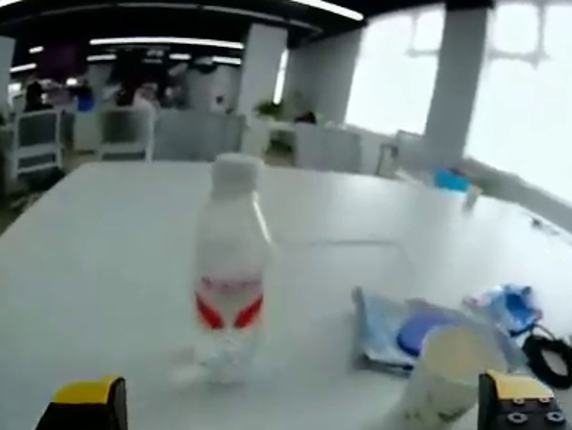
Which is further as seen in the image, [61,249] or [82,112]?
[82,112]

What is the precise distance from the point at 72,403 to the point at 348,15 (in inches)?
193.40

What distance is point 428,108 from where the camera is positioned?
293.6 cm

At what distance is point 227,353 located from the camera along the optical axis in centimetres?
21.1

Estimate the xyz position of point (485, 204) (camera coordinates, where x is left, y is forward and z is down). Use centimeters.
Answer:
(-93.6, 124.4, -7.1)

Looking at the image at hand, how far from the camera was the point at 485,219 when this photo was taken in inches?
37.64

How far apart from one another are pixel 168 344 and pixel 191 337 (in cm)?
2.5

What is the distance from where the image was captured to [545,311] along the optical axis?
39.6 cm

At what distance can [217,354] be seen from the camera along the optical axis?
0.693 ft

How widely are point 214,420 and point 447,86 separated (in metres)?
3.35

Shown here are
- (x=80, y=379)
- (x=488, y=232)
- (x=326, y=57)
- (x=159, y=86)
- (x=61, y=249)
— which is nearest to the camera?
(x=80, y=379)

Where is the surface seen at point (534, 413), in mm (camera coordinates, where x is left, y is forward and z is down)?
(-73, 53, 55)

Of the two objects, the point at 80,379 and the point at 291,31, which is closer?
the point at 80,379

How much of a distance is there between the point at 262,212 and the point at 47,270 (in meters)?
0.42

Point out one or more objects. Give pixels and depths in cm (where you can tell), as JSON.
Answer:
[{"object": "white table", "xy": [60, 327], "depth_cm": 23.5}, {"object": "clear water bottle", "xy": [232, 268]}, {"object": "wipes pack", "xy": [387, 327], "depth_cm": 30.9}, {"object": "black cable coil", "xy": [550, 359]}, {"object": "blue packet", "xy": [507, 308]}, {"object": "white paper cup", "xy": [449, 378], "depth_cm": 15.5}]

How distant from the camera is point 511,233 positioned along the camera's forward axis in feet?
2.81

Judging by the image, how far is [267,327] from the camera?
0.30 m

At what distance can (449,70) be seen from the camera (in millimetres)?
2621
